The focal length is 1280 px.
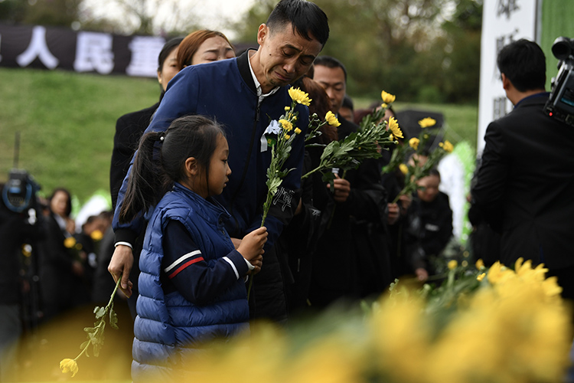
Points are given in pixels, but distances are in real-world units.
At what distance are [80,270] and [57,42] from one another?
50.4ft

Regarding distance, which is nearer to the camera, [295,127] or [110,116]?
[295,127]

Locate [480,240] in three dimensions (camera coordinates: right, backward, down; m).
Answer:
(1.51, -10.02, 0.38)

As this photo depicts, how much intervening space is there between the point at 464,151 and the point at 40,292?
507 inches

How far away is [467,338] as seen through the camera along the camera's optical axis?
1.47m

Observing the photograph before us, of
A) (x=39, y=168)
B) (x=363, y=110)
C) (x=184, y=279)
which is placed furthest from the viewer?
(x=39, y=168)

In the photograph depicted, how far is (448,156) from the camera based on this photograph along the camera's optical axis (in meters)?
21.8

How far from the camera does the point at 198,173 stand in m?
4.31

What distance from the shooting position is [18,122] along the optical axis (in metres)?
37.7

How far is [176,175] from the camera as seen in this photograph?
435cm

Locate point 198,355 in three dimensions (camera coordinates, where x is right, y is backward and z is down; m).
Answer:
(-0.26, -3.76, 0.48)

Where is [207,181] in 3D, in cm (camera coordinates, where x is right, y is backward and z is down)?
(-27, -433, -3)

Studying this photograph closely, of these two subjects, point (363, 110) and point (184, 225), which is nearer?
point (184, 225)

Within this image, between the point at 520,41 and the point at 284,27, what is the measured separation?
2.08 meters

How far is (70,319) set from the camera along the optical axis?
12703mm

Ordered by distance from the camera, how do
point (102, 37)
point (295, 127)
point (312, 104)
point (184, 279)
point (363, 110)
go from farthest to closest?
point (102, 37), point (363, 110), point (312, 104), point (295, 127), point (184, 279)

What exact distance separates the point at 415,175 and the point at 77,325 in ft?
18.3

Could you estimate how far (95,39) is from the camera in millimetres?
27094

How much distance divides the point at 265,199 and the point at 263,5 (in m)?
45.9

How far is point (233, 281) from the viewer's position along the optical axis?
4.04m

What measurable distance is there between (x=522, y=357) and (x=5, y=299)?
29.0 ft

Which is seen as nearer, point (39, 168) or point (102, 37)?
point (102, 37)

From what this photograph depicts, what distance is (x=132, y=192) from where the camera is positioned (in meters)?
4.28
